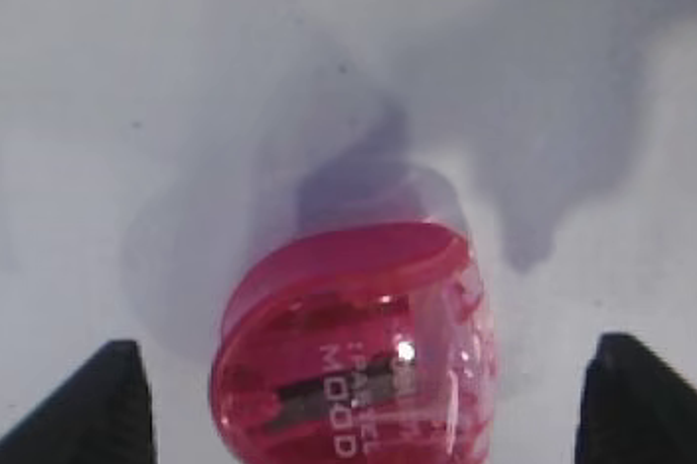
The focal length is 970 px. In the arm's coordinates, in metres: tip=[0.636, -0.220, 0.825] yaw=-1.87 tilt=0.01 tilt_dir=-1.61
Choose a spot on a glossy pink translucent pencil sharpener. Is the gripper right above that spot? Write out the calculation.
Glossy pink translucent pencil sharpener: pixel (352, 366)
Spot straight below the gripper: (359, 313)
Offset right in the picture ≈ -0.001 m
Offset up in the picture ≈ -0.008 m
Picture right, in the arm's axes = (cos(yaw), sin(yaw)) = (cos(-1.87), sin(-1.87)) = (-0.295, -0.956)
Picture up, in the arm's axes = (-sin(yaw), cos(yaw)) = (0.956, -0.295)
Move = offset right * picture right + offset up * picture up = -0.001 * (-0.295, -0.956) + (-0.008) * (0.956, -0.295) = (-0.007, 0.003) m
Target = tip + move = (0.636, -0.220) + (-0.007, 0.003) = (0.629, -0.217) m
Distance to move = sqrt((-0.007)^2 + 0.003^2) = 0.008 m
Lined up (within 0.02 m)? 0.008 < 0.02, so yes
